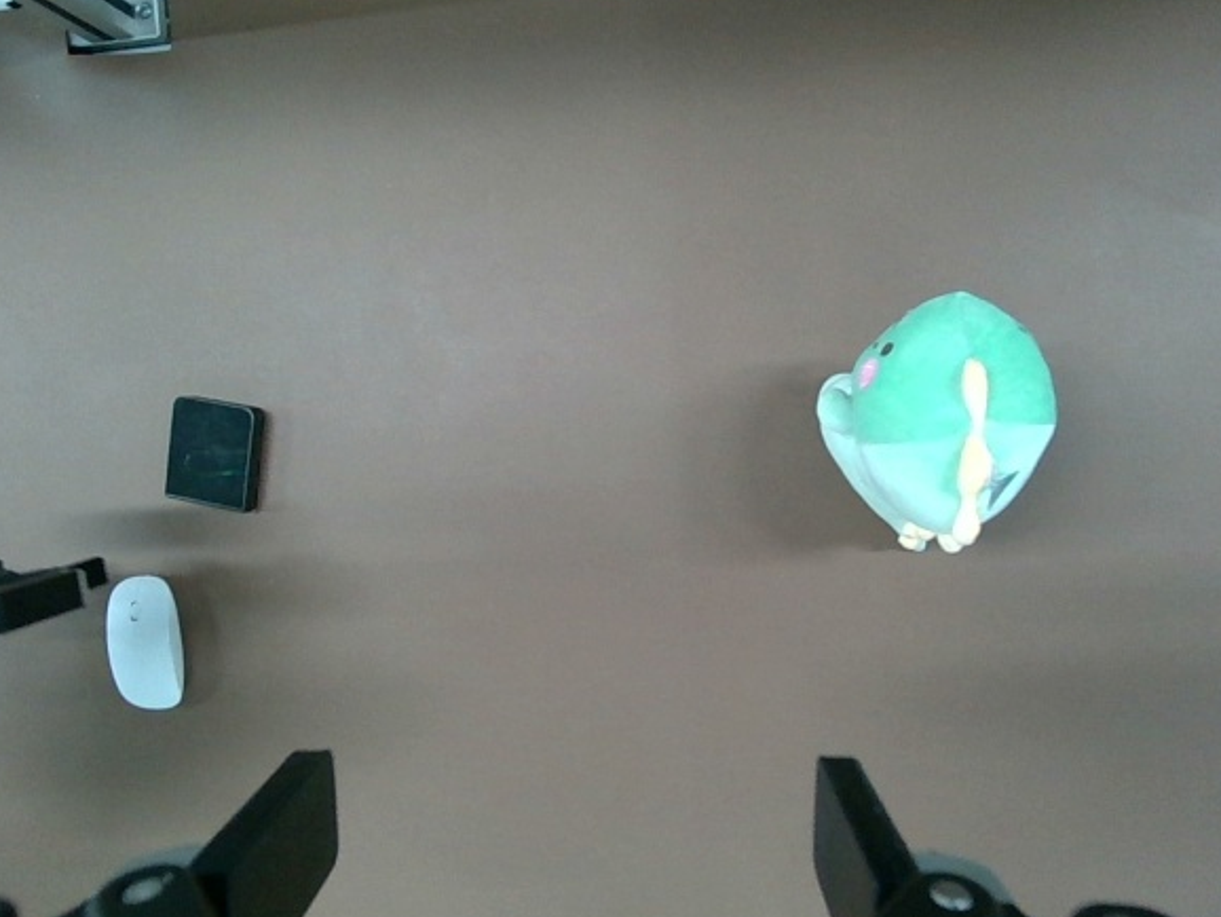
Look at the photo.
If this photo were mirrored side-to-side, on which side of centre would the phone be: right or left?
right

If the phone is the target, which direction of camera turn would correct the aim, left or right?
left

